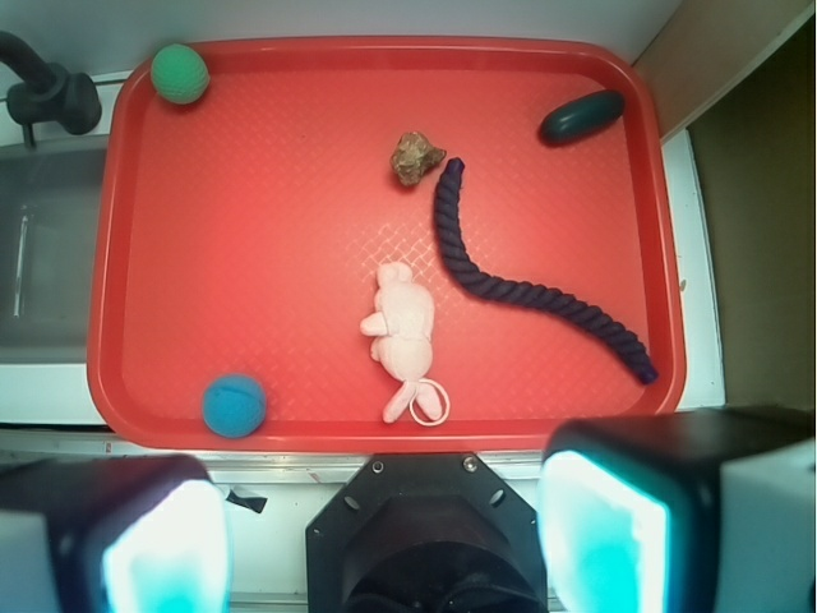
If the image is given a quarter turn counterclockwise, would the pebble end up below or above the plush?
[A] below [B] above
B
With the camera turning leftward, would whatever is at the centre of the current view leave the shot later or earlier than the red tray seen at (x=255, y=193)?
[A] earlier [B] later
A
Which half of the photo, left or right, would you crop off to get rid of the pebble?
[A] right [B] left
A
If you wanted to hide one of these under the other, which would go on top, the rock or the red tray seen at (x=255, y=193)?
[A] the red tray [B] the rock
A
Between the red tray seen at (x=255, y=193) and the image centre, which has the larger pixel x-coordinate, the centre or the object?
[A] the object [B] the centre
B
